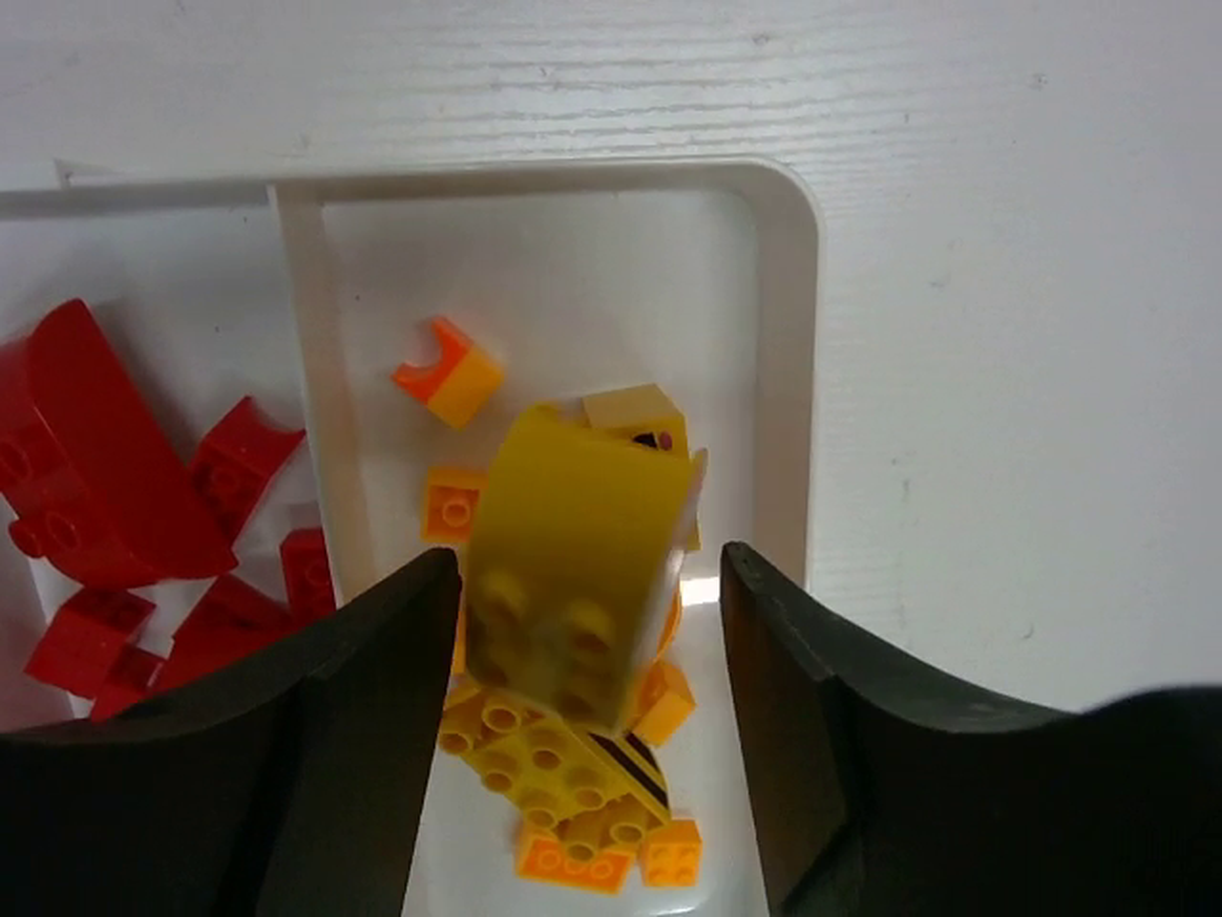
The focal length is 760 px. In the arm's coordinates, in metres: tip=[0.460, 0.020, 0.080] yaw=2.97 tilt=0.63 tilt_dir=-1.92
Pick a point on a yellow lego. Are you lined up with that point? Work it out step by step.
Yellow lego: at (583, 524)
Where the gripper would land, going straight down: (588, 561)
Error right in the picture: about -0.002 m
Error up in the picture: about 0.013 m
Picture right, in the arm's axes = (cos(yaw), sin(yaw)) = (cos(2.97), sin(2.97)) = (-0.985, 0.171)
Picture up, in the arm's axes = (-sin(yaw), cos(yaw)) = (-0.171, -0.985)
Move = error right * picture right + error up * picture up = -0.002 * (-0.985, 0.171) + 0.013 * (-0.171, -0.985) = (0.000, -0.013) m
Goal = tip + move = (0.460, 0.020) + (0.000, -0.013) = (0.460, 0.007) m
Length of the move = sqrt(0.000^2 + (-0.013)^2) = 0.013 m
Lined up (within 0.02 m)? 0.013 < 0.02, so yes
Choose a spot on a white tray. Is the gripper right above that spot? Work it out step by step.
White tray: at (669, 276)
Where the gripper would land, going straight down: (588, 561)
Error right in the picture: about 0.024 m
Error up in the picture: about 0.054 m
Picture right, in the arm's axes = (cos(yaw), sin(yaw)) = (cos(2.97), sin(2.97)) = (-0.985, 0.171)
Picture up, in the arm's axes = (-sin(yaw), cos(yaw)) = (-0.171, -0.985)
Move = error right * picture right + error up * picture up = 0.024 * (-0.985, 0.171) + 0.054 * (-0.171, -0.985) = (-0.033, -0.049) m
Goal = tip + move = (0.460, 0.020) + (-0.033, -0.049) = (0.427, -0.029) m
Length of the move = sqrt((-0.033)^2 + (-0.049)^2) = 0.059 m
Lined up (within 0.02 m)? 0.059 >= 0.02, so no
